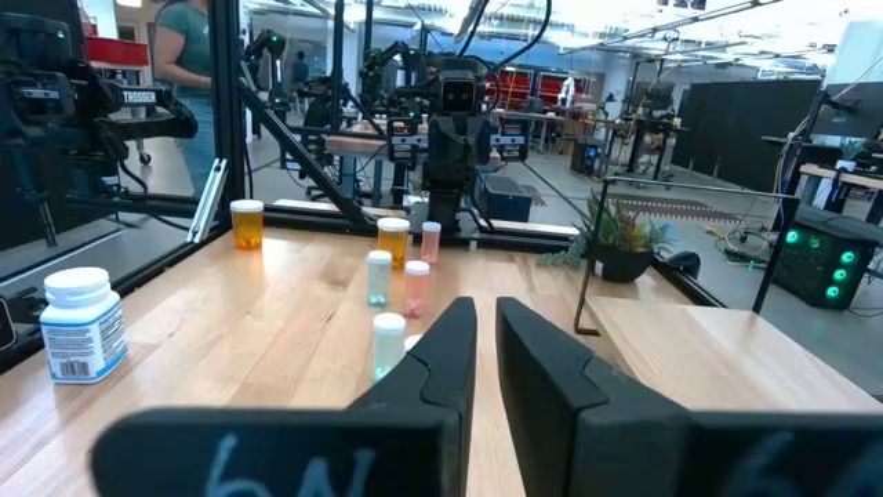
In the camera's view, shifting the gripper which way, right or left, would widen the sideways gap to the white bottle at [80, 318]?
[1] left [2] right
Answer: [2] right
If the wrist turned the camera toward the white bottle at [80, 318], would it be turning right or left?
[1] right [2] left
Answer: [2] left
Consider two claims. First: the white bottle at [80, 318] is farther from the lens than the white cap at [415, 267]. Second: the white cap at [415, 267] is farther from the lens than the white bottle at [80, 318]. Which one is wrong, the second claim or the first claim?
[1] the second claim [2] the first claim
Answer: [2] the first claim
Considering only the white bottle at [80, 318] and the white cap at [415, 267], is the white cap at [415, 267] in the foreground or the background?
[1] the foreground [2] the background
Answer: [2] the background
